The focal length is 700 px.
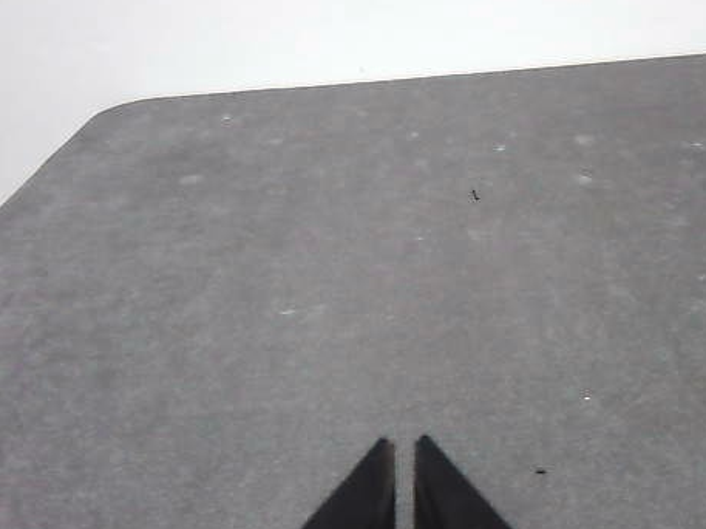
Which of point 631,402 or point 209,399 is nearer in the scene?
point 631,402

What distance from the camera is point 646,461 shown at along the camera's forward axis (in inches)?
10.26

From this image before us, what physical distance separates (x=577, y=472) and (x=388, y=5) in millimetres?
537

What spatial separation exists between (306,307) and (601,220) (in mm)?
190

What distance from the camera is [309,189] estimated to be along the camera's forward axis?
0.511 metres

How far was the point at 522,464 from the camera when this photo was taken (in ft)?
0.876

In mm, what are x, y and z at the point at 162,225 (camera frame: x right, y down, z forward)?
(-127, -26, 486)

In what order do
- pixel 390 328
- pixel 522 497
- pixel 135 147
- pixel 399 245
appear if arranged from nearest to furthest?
pixel 522 497
pixel 390 328
pixel 399 245
pixel 135 147

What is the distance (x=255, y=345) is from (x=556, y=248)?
7.14 inches

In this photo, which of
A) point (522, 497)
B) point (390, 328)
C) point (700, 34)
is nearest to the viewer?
point (522, 497)

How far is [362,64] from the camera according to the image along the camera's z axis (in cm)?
71.1

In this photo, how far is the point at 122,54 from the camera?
714 mm

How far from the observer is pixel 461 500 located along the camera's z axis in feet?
0.314

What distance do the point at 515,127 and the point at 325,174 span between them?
0.166 metres

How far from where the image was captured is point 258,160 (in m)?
0.569

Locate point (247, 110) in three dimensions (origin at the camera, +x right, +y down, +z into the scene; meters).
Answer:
(-0.098, -0.145, 0.678)

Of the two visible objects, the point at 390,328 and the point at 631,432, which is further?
the point at 390,328

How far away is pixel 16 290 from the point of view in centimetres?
43.1

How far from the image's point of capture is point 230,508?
0.877ft

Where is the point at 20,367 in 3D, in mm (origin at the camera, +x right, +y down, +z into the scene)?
(-164, 51, 363)

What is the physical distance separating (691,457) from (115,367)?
0.867 feet

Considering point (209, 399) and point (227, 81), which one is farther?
point (227, 81)

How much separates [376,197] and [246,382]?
19.8cm
